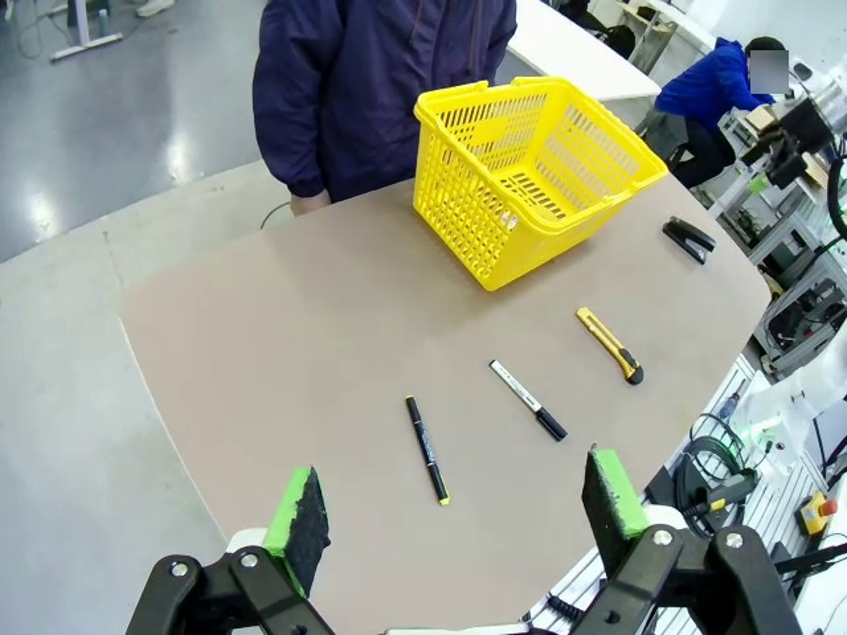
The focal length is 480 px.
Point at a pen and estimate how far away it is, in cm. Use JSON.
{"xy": [543, 416], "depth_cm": 59.6}
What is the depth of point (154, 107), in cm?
195.1
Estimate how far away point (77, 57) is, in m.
2.026
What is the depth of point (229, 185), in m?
1.804
